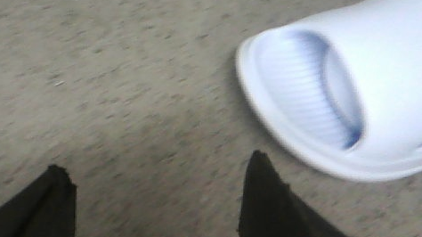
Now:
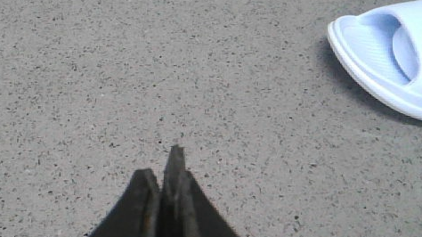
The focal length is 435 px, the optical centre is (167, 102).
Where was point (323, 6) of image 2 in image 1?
out of view
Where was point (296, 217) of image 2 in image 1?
out of view
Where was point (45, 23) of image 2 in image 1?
out of view
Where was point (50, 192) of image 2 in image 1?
out of view
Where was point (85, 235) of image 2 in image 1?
out of view
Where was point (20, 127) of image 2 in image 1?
out of view
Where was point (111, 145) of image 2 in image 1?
out of view
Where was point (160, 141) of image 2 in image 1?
out of view
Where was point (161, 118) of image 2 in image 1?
out of view
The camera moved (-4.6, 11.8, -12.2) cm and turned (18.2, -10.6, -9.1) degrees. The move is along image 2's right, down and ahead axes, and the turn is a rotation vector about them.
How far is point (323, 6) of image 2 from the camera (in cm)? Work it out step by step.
In image 1: out of view, so can't triangulate
Depth by eye: about 40.5 cm
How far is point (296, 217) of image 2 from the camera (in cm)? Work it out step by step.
In image 1: out of view, so can't triangulate
Depth by eye: about 27.0 cm
